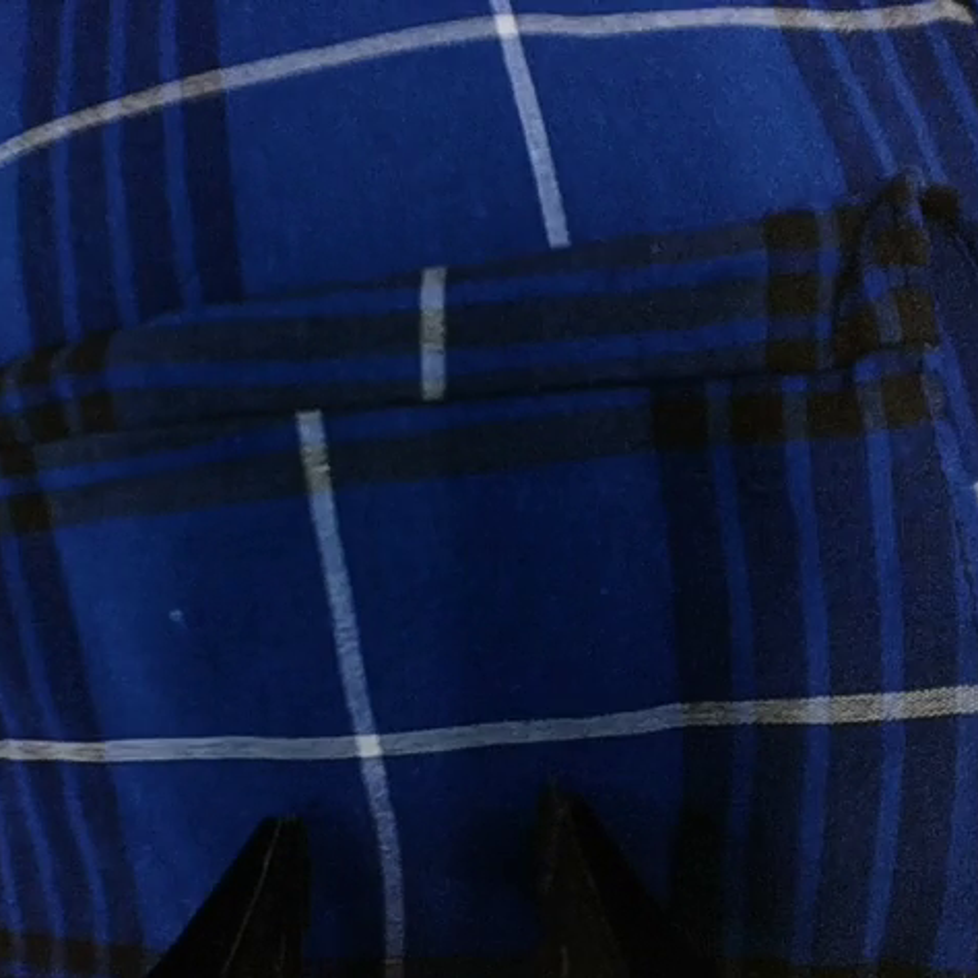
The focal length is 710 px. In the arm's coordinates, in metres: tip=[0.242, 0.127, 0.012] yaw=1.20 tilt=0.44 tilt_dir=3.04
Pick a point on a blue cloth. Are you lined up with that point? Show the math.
Blue cloth: pixel (419, 413)
Spot straight below the gripper: (410, 849)
Error right in the image ≈ 0.002 m
Error up in the image ≈ 0.062 m
Image right, in the arm's axes = (cos(yaw), sin(yaw)) = (cos(1.20), sin(1.20)) = (0.362, 0.932)
Image up, in the arm's axes = (-sin(yaw), cos(yaw)) = (-0.932, 0.362)
Move = error right * image right + error up * image up = 0.002 * (0.362, 0.932) + 0.062 * (-0.932, 0.362) = (-0.057, 0.024) m
New position = tip + move = (0.242, 0.127) + (-0.057, 0.024) = (0.185, 0.151) m
Distance to move = sqrt((-0.057)^2 + 0.024^2) = 0.062 m
Lined up (within 0.02 m)? 0.062 >= 0.02, so no
